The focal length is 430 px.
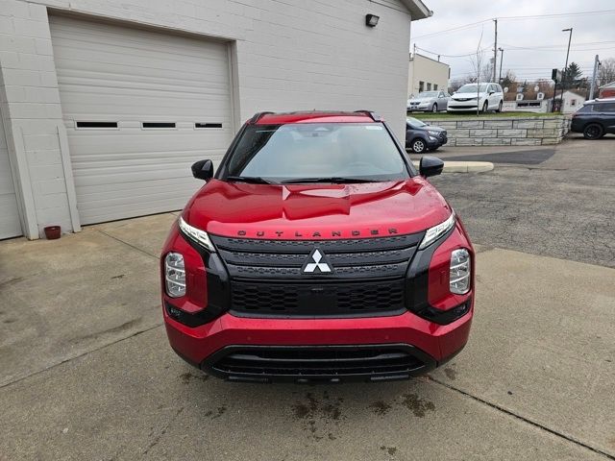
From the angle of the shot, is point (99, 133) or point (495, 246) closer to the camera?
point (495, 246)

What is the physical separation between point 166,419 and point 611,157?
15.0m

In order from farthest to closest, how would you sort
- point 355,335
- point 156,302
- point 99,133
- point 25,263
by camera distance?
point 99,133
point 25,263
point 156,302
point 355,335

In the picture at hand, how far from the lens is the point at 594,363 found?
9.54 feet

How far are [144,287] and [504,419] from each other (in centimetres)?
341

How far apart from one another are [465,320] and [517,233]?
4.26 meters

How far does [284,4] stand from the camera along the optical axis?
8.61 meters

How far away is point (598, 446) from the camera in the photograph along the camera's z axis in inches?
86.0

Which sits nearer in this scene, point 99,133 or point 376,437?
point 376,437

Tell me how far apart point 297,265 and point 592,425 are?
1835 millimetres

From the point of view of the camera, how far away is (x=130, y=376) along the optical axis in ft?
9.41

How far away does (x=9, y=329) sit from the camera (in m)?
3.50

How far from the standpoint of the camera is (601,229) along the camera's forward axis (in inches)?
239

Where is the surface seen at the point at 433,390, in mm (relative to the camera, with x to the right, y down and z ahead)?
(786, 995, 2674)

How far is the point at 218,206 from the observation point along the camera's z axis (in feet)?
8.37

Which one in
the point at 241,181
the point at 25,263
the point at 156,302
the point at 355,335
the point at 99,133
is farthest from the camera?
the point at 99,133

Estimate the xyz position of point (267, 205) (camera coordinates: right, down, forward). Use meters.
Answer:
(-0.23, -0.15, 2.53)

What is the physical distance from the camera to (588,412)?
2.43 meters

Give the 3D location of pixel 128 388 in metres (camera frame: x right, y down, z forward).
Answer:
(-1.14, 1.00, 2.73)

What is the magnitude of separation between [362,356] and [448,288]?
0.58 meters

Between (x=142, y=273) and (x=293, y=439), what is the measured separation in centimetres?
309

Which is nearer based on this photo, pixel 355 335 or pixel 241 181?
pixel 355 335

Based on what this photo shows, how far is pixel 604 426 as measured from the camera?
2.32 meters
